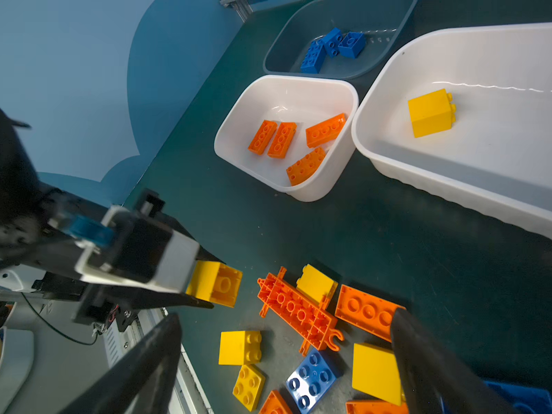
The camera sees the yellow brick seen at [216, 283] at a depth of 19.7 centimetres.
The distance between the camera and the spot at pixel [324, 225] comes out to 31.2 centimetres.
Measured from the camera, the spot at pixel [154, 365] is 8.1 centimetres away.
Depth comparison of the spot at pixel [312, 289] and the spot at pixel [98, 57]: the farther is the spot at pixel [98, 57].
